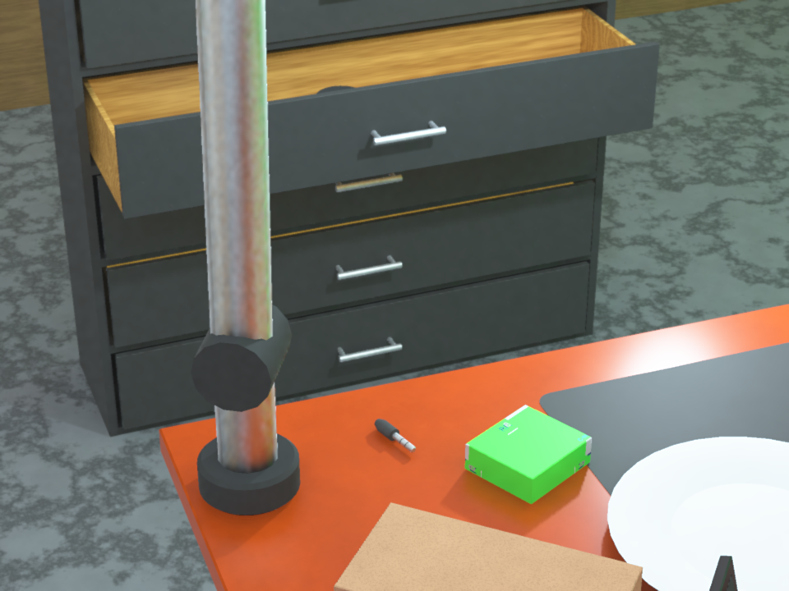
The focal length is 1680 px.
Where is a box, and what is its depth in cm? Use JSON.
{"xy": [528, 454], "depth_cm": 151.0}
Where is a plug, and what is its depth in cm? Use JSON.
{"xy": [393, 433], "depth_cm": 157.4}
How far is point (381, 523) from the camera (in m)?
1.383
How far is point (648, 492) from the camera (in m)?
1.489
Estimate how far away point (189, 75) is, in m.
2.640
